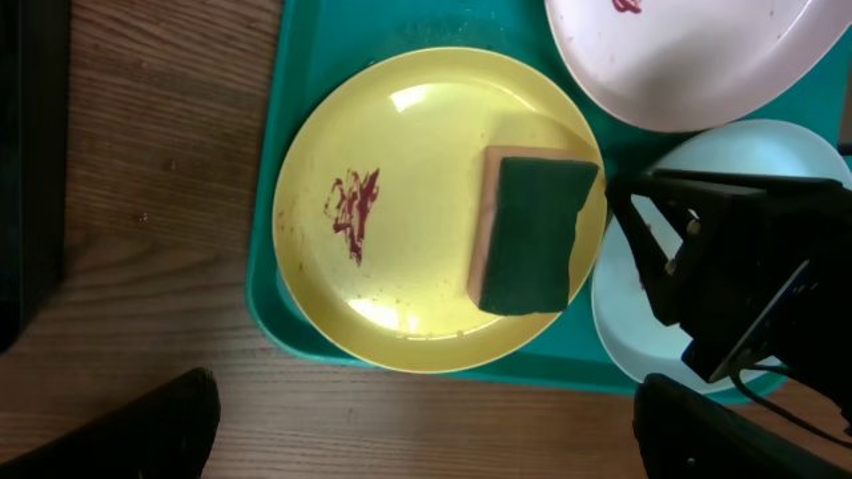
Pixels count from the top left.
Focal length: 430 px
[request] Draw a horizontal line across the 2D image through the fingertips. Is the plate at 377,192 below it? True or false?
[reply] false
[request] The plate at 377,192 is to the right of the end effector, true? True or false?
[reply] false
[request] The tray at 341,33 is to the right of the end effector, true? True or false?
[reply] false
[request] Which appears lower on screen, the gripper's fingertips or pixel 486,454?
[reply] pixel 486,454
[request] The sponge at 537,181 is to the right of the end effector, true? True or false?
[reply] true
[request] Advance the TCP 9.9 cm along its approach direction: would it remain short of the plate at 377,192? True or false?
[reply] true
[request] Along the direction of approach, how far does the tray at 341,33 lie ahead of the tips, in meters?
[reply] 0.168
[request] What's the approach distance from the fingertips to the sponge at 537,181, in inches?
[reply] 5.7
